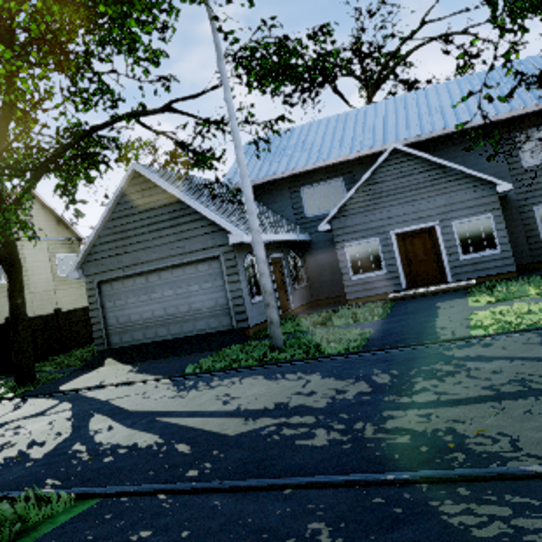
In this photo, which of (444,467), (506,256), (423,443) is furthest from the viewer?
(506,256)

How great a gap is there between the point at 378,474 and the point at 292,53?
49.2ft

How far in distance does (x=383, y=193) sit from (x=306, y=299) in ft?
19.7

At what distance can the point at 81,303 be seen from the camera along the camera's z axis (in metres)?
34.9

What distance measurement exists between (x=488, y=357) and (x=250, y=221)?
6832 mm

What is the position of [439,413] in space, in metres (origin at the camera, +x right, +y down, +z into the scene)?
(2.00, 1.68, 7.09)

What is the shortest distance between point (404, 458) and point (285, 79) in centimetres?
1548

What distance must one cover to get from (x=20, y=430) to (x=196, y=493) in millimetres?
6430

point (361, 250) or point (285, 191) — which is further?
point (285, 191)

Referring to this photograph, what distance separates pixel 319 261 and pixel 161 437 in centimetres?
1776

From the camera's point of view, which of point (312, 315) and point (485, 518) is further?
point (312, 315)

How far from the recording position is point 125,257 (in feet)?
63.8

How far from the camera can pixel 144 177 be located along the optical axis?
62.4 ft

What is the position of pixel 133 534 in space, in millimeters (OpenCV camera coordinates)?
(-1216, 2270, 5014)

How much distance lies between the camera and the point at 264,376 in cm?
1173

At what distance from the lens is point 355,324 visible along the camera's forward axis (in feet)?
55.0

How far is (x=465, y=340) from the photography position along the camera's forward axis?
11784 millimetres

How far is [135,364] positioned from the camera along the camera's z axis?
17.3 m

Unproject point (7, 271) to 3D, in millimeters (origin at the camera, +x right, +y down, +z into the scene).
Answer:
(-8640, -5, 17774)

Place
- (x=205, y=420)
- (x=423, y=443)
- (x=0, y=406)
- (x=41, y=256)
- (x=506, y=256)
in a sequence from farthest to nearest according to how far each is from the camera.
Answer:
(x=41, y=256)
(x=506, y=256)
(x=0, y=406)
(x=205, y=420)
(x=423, y=443)

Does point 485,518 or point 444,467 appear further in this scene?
point 444,467

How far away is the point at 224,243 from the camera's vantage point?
18.2m

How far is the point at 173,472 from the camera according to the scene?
6.70 metres
